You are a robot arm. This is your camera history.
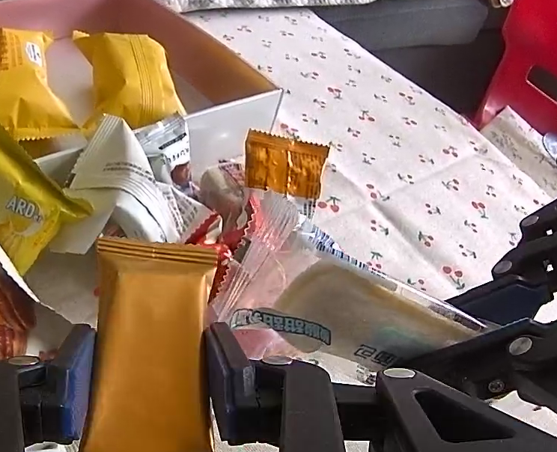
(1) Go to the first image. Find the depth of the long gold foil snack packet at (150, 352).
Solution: Depth: 5.4 in.
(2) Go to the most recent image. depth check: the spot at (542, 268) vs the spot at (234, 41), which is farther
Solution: The spot at (234, 41) is farther.
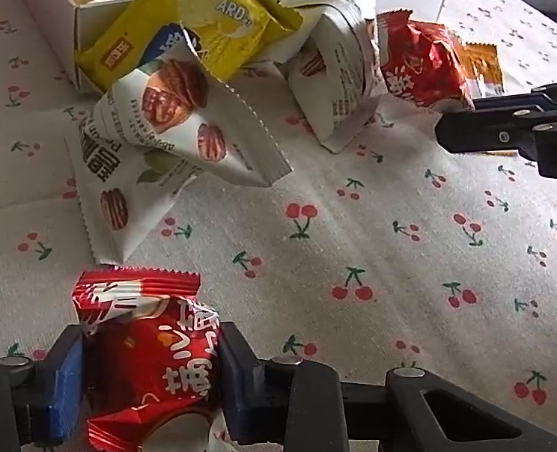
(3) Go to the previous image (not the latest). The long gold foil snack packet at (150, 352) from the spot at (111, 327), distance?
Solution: My estimate is 0.5 in.
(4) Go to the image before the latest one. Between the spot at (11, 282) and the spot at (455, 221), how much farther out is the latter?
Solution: 7.2 in more distance.
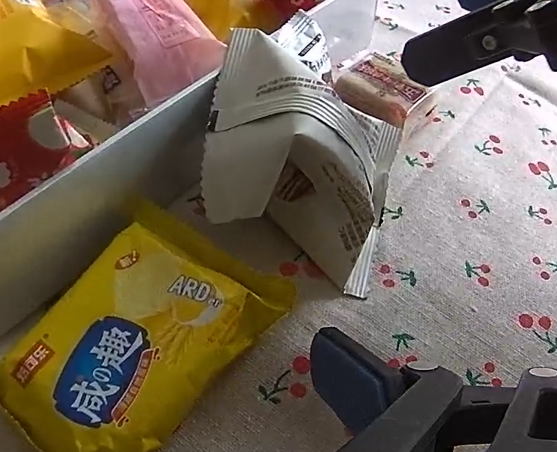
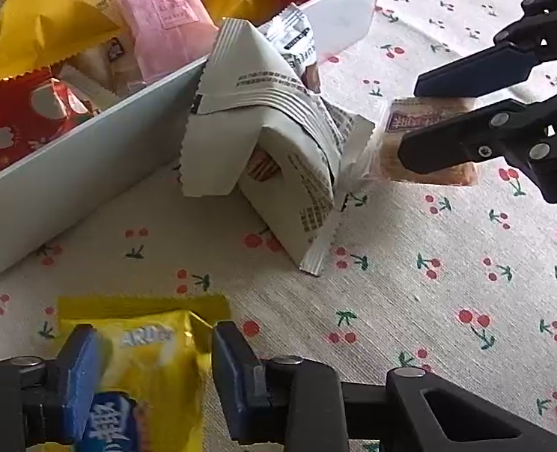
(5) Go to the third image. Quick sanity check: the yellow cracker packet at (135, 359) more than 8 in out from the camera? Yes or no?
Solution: No.
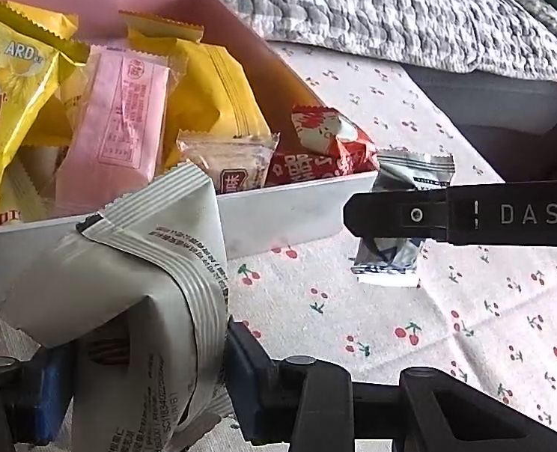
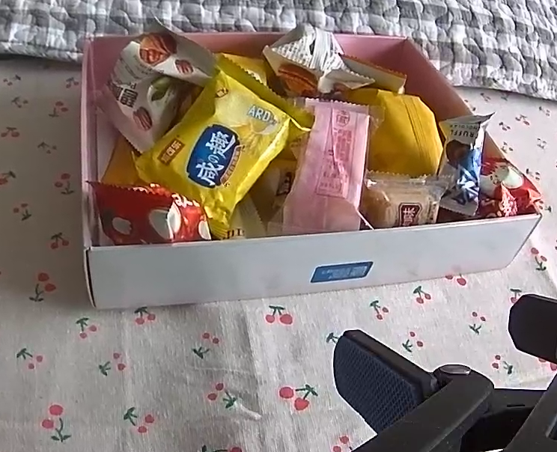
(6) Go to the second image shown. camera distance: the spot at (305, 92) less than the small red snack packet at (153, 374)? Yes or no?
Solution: No.
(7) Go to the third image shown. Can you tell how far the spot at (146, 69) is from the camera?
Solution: It's roughly 8.2 in from the lens.
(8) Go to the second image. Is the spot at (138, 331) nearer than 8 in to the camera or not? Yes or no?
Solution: Yes.
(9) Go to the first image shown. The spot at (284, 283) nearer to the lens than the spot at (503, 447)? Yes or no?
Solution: No.
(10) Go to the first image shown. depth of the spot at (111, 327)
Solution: The camera is 5.5 in from the spot at (111, 327).
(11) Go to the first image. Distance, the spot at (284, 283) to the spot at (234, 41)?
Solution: Best guess: 15.1 in.
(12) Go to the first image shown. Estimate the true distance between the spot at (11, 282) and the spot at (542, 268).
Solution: About 7.7 in apart.
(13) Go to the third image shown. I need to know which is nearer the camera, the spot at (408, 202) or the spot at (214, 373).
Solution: That's the spot at (214, 373).
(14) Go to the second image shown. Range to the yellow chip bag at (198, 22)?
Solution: It's 8.8 in away.
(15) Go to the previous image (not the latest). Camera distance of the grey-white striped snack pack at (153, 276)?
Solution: Maybe 4.5 in.
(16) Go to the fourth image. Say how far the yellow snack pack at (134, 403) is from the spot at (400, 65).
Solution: Around 9.7 in.
